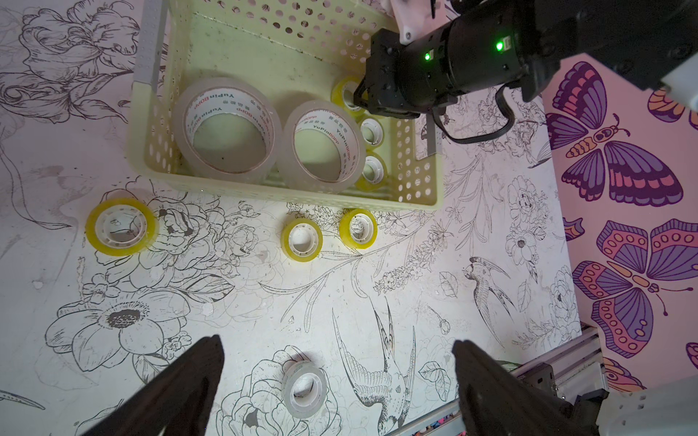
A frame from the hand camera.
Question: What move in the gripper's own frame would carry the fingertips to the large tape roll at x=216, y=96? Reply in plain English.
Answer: 11.9 centimetres to the left, 7.6 centimetres up and 20.3 centimetres forward to reach the large tape roll at x=216, y=96.

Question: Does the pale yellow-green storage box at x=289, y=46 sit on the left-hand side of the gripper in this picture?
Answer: yes

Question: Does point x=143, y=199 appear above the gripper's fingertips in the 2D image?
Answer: Yes.

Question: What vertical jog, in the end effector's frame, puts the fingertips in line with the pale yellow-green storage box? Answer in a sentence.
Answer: It's 12.6 centimetres up.

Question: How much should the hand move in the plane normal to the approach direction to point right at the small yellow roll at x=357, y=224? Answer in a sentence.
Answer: The in-plane displacement from the gripper axis to the small yellow roll at x=357, y=224 amounts to 2.6 centimetres to the right and 7.3 centimetres down.

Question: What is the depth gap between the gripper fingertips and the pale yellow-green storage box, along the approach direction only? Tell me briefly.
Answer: 30.9 centimetres.

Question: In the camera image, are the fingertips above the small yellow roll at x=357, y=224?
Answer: No.

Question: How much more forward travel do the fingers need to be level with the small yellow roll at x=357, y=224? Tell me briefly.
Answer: 22.6 centimetres forward.

